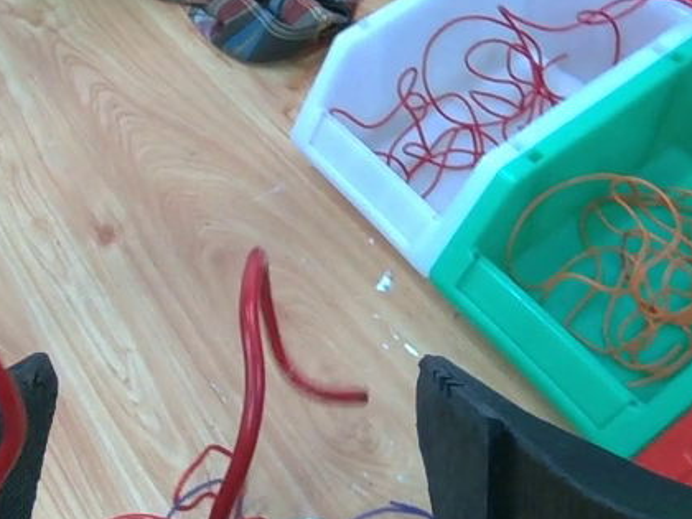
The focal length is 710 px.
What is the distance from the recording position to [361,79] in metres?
0.396

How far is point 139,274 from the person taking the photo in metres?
0.406

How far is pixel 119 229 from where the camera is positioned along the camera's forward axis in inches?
16.73

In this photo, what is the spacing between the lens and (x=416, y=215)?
361 millimetres

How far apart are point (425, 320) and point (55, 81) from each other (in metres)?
0.324

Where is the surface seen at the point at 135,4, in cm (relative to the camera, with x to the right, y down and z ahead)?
(-16.2, -19.7, 53.5)

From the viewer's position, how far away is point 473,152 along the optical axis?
1.399ft

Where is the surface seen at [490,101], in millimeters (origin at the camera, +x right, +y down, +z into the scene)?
(86, -96, 447)

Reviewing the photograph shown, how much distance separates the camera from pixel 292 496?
33.4cm

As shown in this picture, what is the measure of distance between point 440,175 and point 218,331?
0.156 meters

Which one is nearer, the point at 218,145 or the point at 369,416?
the point at 369,416

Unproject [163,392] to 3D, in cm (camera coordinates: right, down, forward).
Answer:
(-9.7, 7.1, 36.6)

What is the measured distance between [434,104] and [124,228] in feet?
0.656

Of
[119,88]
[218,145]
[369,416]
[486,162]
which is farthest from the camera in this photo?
[119,88]

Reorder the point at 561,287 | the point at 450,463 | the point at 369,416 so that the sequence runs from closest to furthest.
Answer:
1. the point at 450,463
2. the point at 369,416
3. the point at 561,287

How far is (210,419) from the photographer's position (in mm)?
357

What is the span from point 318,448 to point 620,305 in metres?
0.166

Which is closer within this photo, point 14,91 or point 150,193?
point 150,193

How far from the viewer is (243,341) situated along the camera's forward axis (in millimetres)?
375

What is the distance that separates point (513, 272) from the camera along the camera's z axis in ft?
1.193

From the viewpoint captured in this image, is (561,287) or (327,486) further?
(561,287)

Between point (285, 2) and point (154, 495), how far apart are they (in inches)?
12.61

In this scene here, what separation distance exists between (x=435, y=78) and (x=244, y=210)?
13.8 cm
